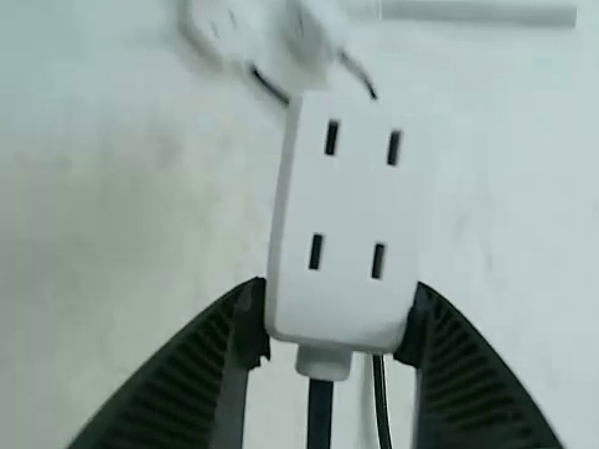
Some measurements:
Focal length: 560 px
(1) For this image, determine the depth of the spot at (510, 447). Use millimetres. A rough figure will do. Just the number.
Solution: 81
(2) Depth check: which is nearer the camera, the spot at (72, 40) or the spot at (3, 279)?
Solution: spot at (3, 279)
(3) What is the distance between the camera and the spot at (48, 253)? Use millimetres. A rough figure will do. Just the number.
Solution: 305
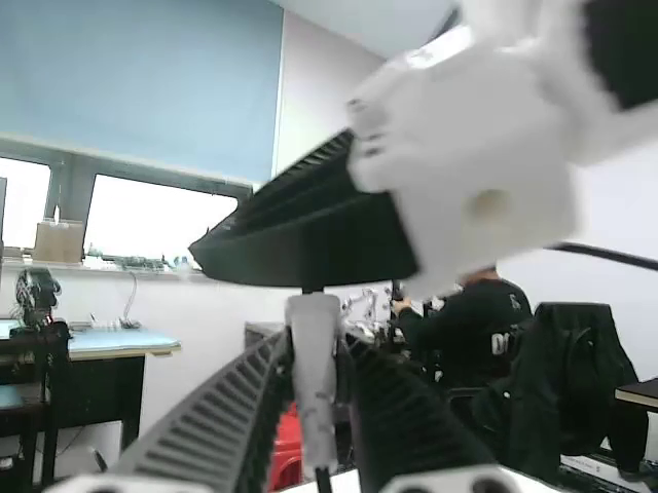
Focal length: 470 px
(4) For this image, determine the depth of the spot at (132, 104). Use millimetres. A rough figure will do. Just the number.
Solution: 1899
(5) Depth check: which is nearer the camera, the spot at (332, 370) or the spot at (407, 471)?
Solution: spot at (407, 471)
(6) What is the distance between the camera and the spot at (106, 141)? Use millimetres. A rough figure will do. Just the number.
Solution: 1845
